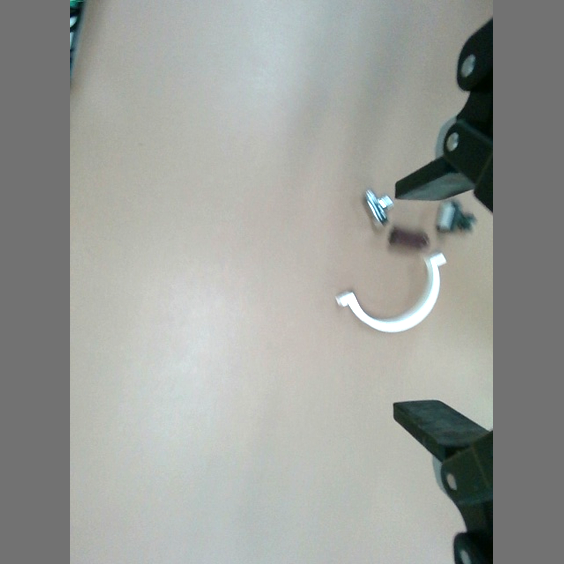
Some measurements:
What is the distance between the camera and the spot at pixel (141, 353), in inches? 22.2 inches
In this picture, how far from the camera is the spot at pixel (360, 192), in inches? 22.7 inches
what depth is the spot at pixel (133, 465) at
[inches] 23.0 inches
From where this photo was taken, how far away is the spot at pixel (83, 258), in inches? 21.0 inches
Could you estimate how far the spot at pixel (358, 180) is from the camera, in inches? 22.6 inches
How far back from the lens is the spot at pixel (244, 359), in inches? 23.1 inches
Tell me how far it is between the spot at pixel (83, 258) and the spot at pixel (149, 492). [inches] 16.4 inches
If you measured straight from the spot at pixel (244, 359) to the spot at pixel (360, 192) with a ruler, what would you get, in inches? 13.6 inches
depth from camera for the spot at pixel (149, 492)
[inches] 23.3 inches
